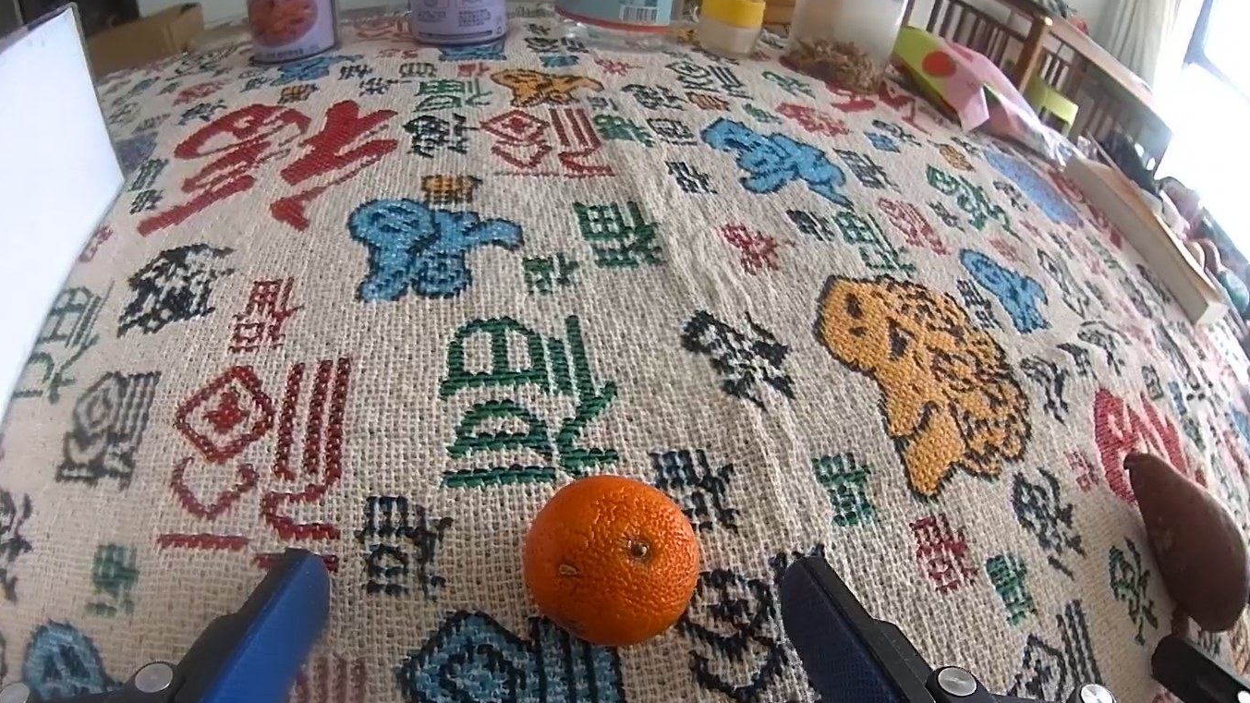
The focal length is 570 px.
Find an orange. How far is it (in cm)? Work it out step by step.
Pixel: (607, 552)
Endpoints: (533, 521), (689, 599)
Size in the image = sqrt((689 - 533)^2 + (599 - 521)^2) = 174 px
Real size: about 3.2 cm
Distance = focal length * real size / size in the image = 570 * 3.2 / 174 = 10.5 cm
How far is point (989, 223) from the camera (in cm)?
23.7
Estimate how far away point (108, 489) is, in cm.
11.6
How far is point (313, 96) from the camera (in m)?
0.258
